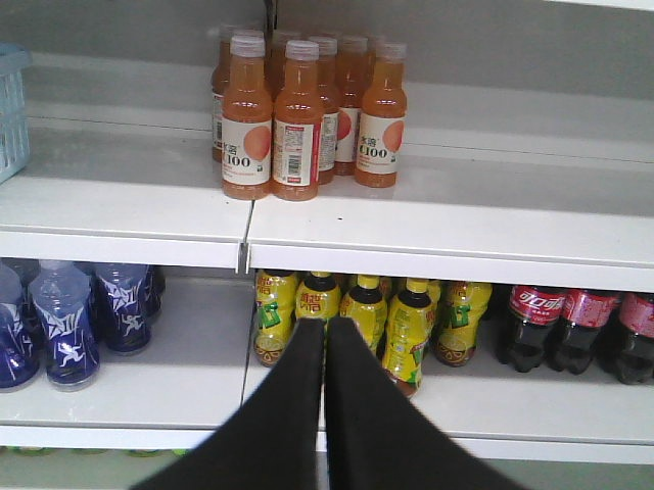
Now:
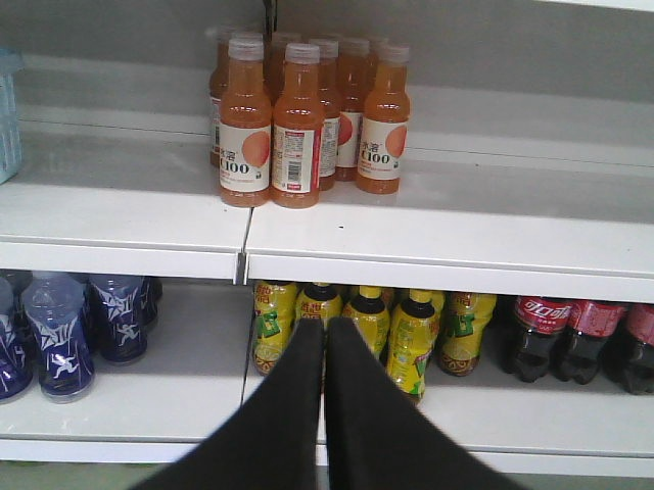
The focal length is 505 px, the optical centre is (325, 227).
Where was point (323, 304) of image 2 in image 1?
[322, 295]
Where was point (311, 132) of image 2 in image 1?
[310, 126]
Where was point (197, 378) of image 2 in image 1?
[200, 367]
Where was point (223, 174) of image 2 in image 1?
[225, 167]
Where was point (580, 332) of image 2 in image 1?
[574, 323]
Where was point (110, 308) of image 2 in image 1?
[115, 299]
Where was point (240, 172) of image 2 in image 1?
[242, 165]
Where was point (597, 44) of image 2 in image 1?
[590, 41]
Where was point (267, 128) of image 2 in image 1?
[267, 122]
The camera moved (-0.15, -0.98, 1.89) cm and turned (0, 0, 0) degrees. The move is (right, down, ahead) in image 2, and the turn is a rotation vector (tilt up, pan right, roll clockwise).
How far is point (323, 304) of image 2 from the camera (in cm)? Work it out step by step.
Match in image 1: (322, 295)
Lens distortion: small
With the camera's turn undone = (322, 295) rotated by (0, 0, 0) degrees = (322, 295)
Shift in y = 295 - 304 = -9 px, too small to triangulate
Depth ≈ 69.8 cm
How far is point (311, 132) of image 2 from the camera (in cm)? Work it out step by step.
Match in image 1: (310, 126)
Lens distortion: small
With the camera's turn undone = (310, 126) rotated by (0, 0, 0) degrees = (310, 126)
Shift in y = 126 - 132 = -6 px, too small to triangulate
Depth ≈ 61.2 cm
